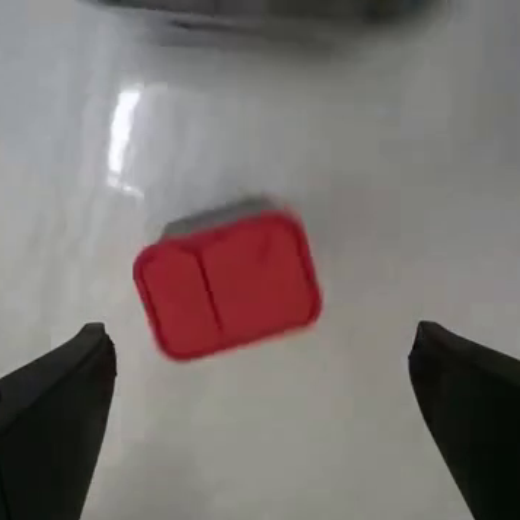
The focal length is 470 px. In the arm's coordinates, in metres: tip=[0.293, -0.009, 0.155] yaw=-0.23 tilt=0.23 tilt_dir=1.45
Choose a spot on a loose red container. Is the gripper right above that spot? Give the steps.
Loose red container: pixel (227, 284)
Where the gripper would land: (251, 297)
Offset right in the picture ≈ -0.009 m
Offset up in the picture ≈ 0.004 m
Picture right, in the arm's axes = (cos(yaw), sin(yaw)) = (cos(-0.23), sin(-0.23)) = (0.974, -0.228)
Picture up, in the arm's axes = (-sin(yaw), cos(yaw)) = (0.228, 0.974)
Move = offset right · picture right + offset up · picture up = -0.009 · (0.974, -0.228) + 0.004 · (0.228, 0.974) = (-0.008, 0.006) m
Target = tip + move = (0.293, -0.009) + (-0.008, 0.006) = (0.285, -0.003) m
Distance to move = √((-0.008)² + 0.006²) = 0.010 m
Lined up (within 0.02 m)? 0.010 < 0.02, so yes
